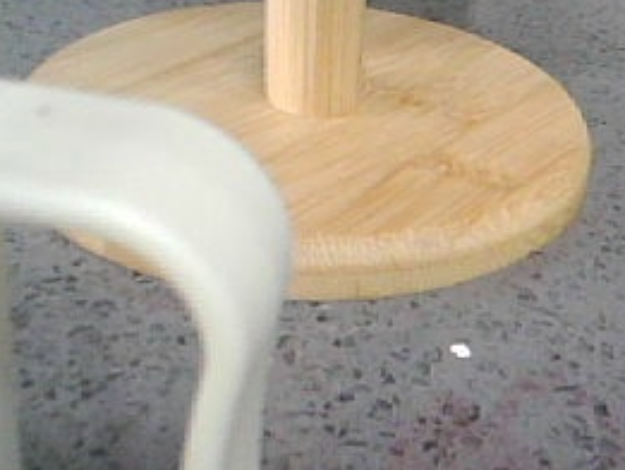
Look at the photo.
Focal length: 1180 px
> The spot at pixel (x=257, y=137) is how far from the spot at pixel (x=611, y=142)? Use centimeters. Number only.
9.3
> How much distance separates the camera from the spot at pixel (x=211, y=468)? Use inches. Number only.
3.9
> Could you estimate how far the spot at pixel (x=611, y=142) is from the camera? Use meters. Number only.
0.293
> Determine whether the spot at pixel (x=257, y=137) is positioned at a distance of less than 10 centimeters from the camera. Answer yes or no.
no
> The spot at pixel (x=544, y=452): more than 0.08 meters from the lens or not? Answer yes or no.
yes
